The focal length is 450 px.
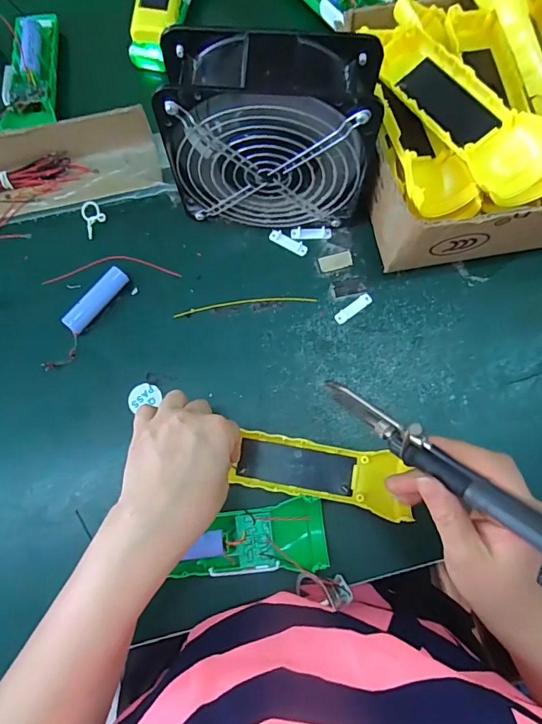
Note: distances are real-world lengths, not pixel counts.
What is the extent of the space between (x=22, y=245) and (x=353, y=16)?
361 millimetres

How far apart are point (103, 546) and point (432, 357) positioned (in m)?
0.29

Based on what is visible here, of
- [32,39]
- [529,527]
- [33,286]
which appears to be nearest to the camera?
[529,527]

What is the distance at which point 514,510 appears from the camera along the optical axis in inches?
9.42

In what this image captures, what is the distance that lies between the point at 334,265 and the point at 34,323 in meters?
0.27

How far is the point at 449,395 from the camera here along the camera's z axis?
385 mm

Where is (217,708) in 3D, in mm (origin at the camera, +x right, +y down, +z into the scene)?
(-25, 166, 217)

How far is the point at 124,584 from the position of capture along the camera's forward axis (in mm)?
243

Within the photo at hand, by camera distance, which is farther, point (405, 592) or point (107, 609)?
point (405, 592)

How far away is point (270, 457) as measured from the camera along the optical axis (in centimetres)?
36.4

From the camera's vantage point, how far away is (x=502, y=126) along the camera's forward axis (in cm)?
31.0

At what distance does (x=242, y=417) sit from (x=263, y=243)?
163 millimetres

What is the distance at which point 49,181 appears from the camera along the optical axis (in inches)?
16.88

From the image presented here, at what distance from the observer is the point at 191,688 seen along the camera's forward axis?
0.772ft

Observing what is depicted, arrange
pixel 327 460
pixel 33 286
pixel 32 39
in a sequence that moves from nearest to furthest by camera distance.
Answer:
1. pixel 327 460
2. pixel 33 286
3. pixel 32 39

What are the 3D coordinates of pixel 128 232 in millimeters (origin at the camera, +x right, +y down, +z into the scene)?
(-133, -121, 424)

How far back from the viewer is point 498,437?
0.38 m

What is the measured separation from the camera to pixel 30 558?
366 millimetres

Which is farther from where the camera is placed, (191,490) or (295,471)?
(295,471)

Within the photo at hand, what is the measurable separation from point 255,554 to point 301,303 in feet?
0.69

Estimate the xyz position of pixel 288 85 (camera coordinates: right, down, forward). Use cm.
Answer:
(1.1, -17.3, 28.3)

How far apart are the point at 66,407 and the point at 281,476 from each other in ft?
0.63

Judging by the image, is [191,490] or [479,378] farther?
[479,378]
